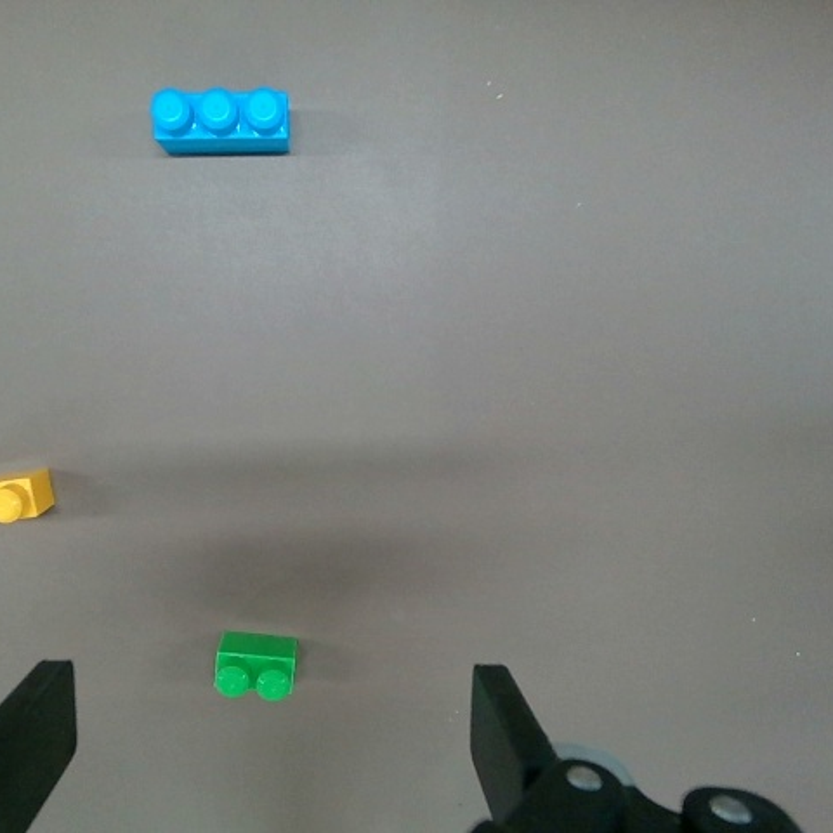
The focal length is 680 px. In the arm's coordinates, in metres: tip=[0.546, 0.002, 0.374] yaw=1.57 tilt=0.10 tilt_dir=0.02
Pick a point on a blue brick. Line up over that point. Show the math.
Blue brick: at (216, 120)
Spot straight below the gripper: (305, 414)
Error right in the picture ≈ -0.054 m
Error up in the picture ≈ 0.213 m
Picture right, in the arm's axes = (cos(yaw), sin(yaw)) = (cos(1.57), sin(1.57)) = (0.001, 1.000)
Picture up, in the arm's axes = (-sin(yaw), cos(yaw)) = (-1.000, 0.001)
Move = error right · picture right + error up · picture up = -0.054 · (0.001, 1.000) + 0.213 · (-1.000, 0.001) = (-0.213, -0.054) m
New position = tip + move = (0.546, 0.002) + (-0.213, -0.054) = (0.333, -0.052) m
Distance to move = √((-0.213)² + (-0.054)²) = 0.220 m
Already lined up (within 0.02 m)? 0.220 ≥ 0.02, so no
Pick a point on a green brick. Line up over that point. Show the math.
Green brick: at (254, 660)
Spot straight below the gripper: (305, 414)
Error right in the picture ≈ -0.045 m
Error up in the picture ≈ -0.189 m
Picture right, in the arm's axes = (cos(yaw), sin(yaw)) = (cos(1.57), sin(1.57)) = (0.001, 1.000)
Picture up, in the arm's axes = (-sin(yaw), cos(yaw)) = (-1.000, 0.001)
Move = error right · picture right + error up · picture up = -0.045 · (0.001, 1.000) + (-0.189) · (-1.000, 0.001) = (0.189, -0.045) m
New position = tip + move = (0.546, 0.002) + (0.189, -0.045) = (0.735, -0.043) m
Distance to move = √(0.189² + (-0.045)²) = 0.194 m
Already lined up (within 0.02 m)? 0.194 ≥ 0.02, so no
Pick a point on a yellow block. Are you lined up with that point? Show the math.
Yellow block: at (19, 495)
Spot straight below the gripper: (305, 414)
Error right in the picture ≈ -0.214 m
Error up in the picture ≈ -0.047 m
Picture right, in the arm's axes = (cos(yaw), sin(yaw)) = (cos(1.57), sin(1.57)) = (0.001, 1.000)
Picture up, in the arm's axes = (-sin(yaw), cos(yaw)) = (-1.000, 0.001)
Move = error right · picture right + error up · picture up = -0.214 · (0.001, 1.000) + (-0.047) · (-1.000, 0.001) = (0.047, -0.214) m
New position = tip + move = (0.546, 0.002) + (0.047, -0.214) = (0.593, -0.212) m
Distance to move = √(0.047² + (-0.214)²) = 0.219 m
Lined up (within 0.02 m)? 0.219 ≥ 0.02, so no
